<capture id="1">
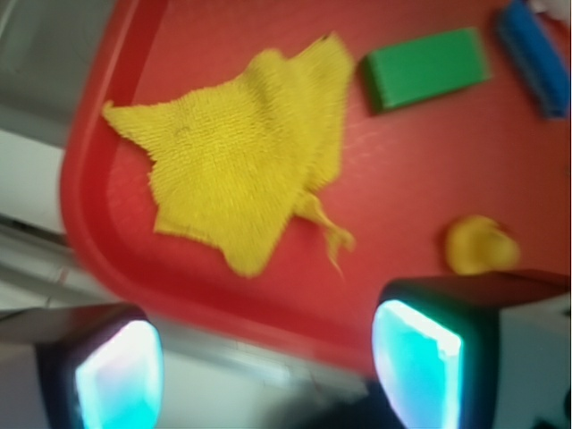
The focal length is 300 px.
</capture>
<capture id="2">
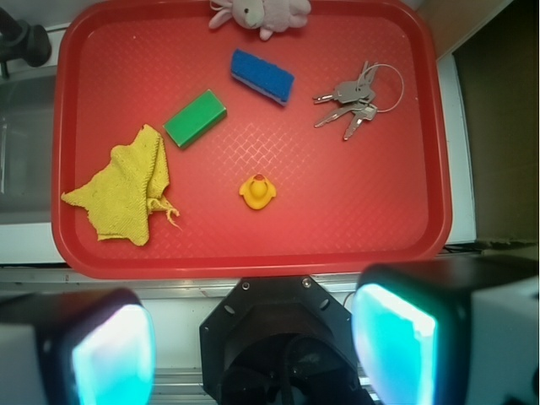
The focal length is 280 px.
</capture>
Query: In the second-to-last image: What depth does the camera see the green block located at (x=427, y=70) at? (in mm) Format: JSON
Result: {"answer_mm": 134}
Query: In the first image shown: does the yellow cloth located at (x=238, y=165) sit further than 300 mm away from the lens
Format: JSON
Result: {"answer": false}
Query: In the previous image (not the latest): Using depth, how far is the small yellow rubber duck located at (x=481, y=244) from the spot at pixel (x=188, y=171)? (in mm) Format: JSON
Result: {"answer_mm": 143}
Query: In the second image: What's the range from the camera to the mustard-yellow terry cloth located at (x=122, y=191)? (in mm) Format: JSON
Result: {"answer_mm": 255}
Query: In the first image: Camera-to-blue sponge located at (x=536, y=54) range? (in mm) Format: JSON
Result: {"answer_mm": 141}
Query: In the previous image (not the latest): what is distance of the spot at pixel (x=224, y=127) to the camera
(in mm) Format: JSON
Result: {"answer_mm": 125}
